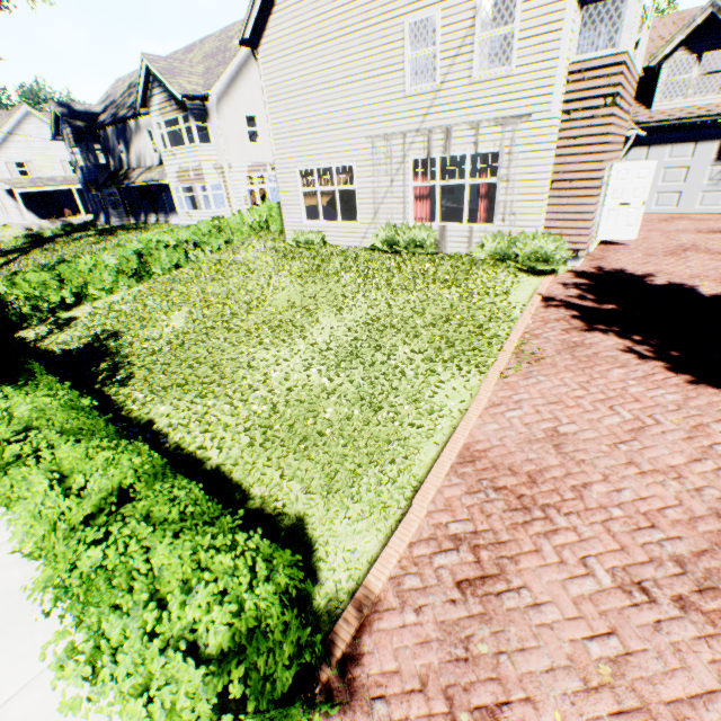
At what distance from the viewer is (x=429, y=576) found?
3.88m

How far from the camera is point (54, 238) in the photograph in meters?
27.2

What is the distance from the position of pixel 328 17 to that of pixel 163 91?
14410 millimetres

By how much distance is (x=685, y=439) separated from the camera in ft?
15.9

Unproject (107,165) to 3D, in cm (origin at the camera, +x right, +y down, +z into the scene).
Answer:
(-2064, -1595, 2942)

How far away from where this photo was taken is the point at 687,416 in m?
5.16

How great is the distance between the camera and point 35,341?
10891 mm

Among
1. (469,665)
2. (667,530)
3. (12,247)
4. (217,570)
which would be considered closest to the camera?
(217,570)

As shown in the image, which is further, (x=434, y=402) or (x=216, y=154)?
(x=216, y=154)

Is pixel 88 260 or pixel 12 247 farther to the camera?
pixel 12 247

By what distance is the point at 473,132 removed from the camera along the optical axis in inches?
389

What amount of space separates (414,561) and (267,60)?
16.1 m

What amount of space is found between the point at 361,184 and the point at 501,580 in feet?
40.4

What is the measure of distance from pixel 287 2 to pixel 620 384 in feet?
47.9

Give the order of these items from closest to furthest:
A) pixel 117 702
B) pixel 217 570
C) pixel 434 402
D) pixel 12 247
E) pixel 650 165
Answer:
pixel 117 702
pixel 217 570
pixel 434 402
pixel 650 165
pixel 12 247

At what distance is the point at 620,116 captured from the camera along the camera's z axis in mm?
9547

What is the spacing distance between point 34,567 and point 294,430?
3.57 m

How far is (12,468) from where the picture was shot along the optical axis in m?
3.60

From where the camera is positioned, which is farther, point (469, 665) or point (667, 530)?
point (667, 530)

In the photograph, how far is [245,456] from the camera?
5707 mm

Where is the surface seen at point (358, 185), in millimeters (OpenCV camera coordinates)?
(-59, -6154, 12664)

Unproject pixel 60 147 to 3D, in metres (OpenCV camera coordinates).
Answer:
(-34.38, -24.45, 41.28)

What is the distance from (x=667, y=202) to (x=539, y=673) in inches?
766
